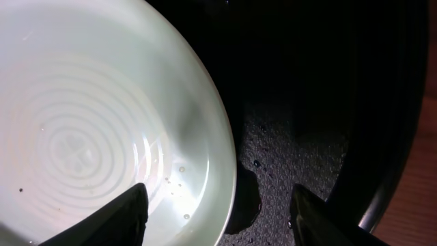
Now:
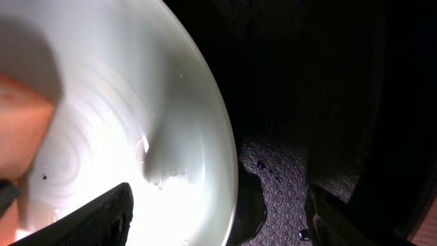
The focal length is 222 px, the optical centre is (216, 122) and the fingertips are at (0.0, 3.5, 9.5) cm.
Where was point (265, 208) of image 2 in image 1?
[260, 200]
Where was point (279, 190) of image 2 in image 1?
[272, 185]
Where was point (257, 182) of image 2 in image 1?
[254, 178]
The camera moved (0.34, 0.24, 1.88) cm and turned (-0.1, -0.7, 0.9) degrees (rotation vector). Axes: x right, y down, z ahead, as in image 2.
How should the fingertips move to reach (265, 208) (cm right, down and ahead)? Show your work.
Match in image 1: (260, 200)
Lens distortion: small
Without the rotation = (260, 200) rotated by (0.1, 0.7, -0.9) degrees = (264, 199)
Shift in y = 199 − 208 = -9 px, too small to triangulate
Estimated depth ≈ 10.5 cm
Right of the camera = (x − centre x) × depth ÷ focal length = (265 − 216) × 10.5 ÷ 222 = 2.3 cm
Down from the camera = (y − centre y) × depth ÷ focal length = (208 − 122) × 10.5 ÷ 222 = 4.1 cm
From the fingertips = (right, down, depth) − fingertips = (2.3, 4.1, 10.5) − (0.0, 3.5, 9.5) = (2.3, 0.6, 1.0) cm
Between the fingers? maybe
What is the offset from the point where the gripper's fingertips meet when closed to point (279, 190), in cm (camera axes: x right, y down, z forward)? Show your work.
Match in image 1: (272, 185)
Lens distortion: small
Without the rotation = (272, 185) rotated by (0.1, 0.7, -0.9) degrees = (276, 184)
Shift in y = 184 − 190 = -6 px, too small to triangulate
Estimated depth ≈ 10.2 cm
Right of the camera = (x − centre x) × depth ÷ focal length = (279 − 216) × 10.2 ÷ 222 = 2.9 cm
Down from the camera = (y − centre y) × depth ÷ focal length = (190 − 122) × 10.2 ÷ 222 = 3.1 cm
From the fingertips = (right, down, depth) − fingertips = (2.9, 3.1, 10.2) − (0.0, 3.5, 9.5) = (2.9, -0.4, 0.7) cm
Between the fingers? maybe
